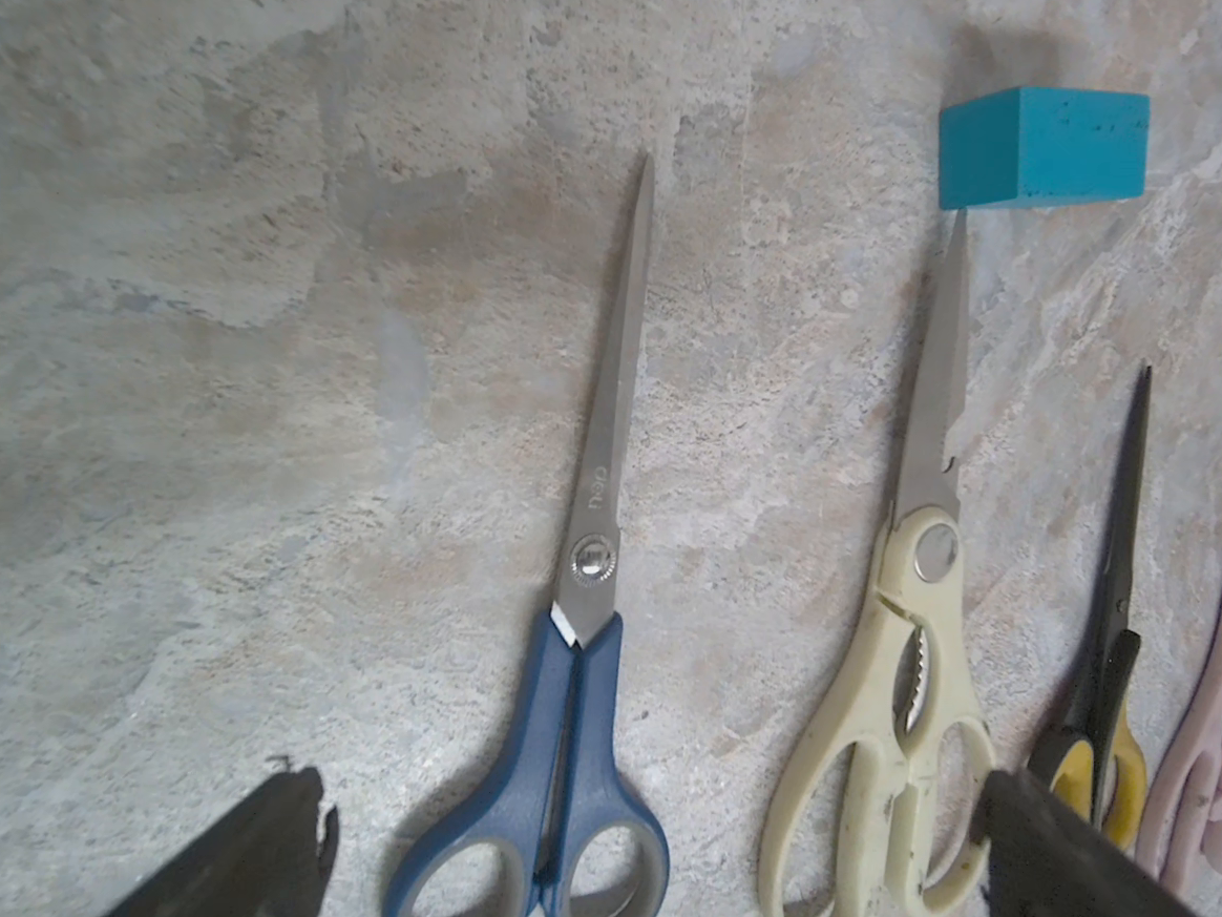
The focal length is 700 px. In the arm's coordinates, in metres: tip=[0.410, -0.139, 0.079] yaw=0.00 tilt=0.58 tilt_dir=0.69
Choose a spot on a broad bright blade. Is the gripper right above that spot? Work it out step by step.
Broad bright blade: pixel (589, 555)
Going straight down, the gripper lands at: (522, 612)
Error right in the image ≈ 0.014 m
Error up in the image ≈ 0.012 m
Image right, in the arm's axes = (cos(yaw), sin(yaw)) = (cos(0.00), sin(0.00)) = (1.000, 0.000)
Image up, in the arm's axes = (-sin(yaw), cos(yaw)) = (0.000, 1.000)
Move = error right × image right + error up × image up = 0.014 × (1.000, 0.000) + 0.012 × (0.000, 1.000) = (0.014, 0.012) m
Goal = tip + move = (0.410, -0.139) + (0.014, 0.012) = (0.424, -0.127) m
Distance to move = √(0.014² + 0.012²) = 0.018 m
Lined up (within 0.02 m)? 0.018 < 0.02, so yes
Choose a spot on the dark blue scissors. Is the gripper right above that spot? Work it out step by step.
Dark blue scissors: pixel (540, 812)
Going straight down, the gripper lands at: (522, 612)
Error right in the image ≈ 0.001 m
Error up in the image ≈ -0.039 m
Image right, in the arm's axes = (cos(yaw), sin(yaw)) = (cos(0.00), sin(0.00)) = (1.000, 0.000)
Image up, in the arm's axes = (-sin(yaw), cos(yaw)) = (0.000, 1.000)
Move = error right × image right + error up × image up = 0.001 × (1.000, 0.000) + (-0.039) × (0.000, 1.000) = (0.001, -0.039) m
Goal = tip + move = (0.410, -0.139) + (0.001, -0.039) = (0.411, -0.178) m
Distance to move = √(0.001² + (-0.039)²) = 0.039 m
Lined up (within 0.02 m)? 0.039 ≥ 0.02, so no
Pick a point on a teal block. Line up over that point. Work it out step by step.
Teal block: pixel (1036, 147)
Going straight down, the gripper lands at: (522, 612)
Error right in the image ≈ 0.120 m
Error up in the image ≈ 0.097 m
Image right, in the arm's axes = (cos(yaw), sin(yaw)) = (cos(0.00), sin(0.00)) = (1.000, 0.000)
Image up, in the arm's axes = (-sin(yaw), cos(yaw)) = (0.000, 1.000)
Move = error right × image right + error up × image up = 0.120 × (1.000, 0.000) + 0.097 × (0.000, 1.000) = (0.120, 0.097) m
Goal = tip + move = (0.410, -0.139) + (0.120, 0.097) = (0.530, -0.042) m
Distance to move = √(0.120² + 0.097²) = 0.154 m
Lined up before the move (within 0.02 m)? 0.154 ≥ 0.02, so no
